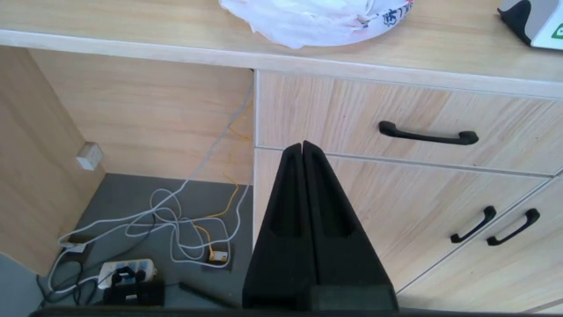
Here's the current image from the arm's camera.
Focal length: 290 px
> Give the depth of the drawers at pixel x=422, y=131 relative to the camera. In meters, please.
0.363 m
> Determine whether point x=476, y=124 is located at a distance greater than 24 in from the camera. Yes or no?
No
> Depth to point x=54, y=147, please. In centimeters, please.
96.8 cm
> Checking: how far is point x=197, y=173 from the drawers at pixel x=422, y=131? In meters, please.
1.020 m
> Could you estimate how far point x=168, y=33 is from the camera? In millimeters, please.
314 mm
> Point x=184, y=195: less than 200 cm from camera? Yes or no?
Yes
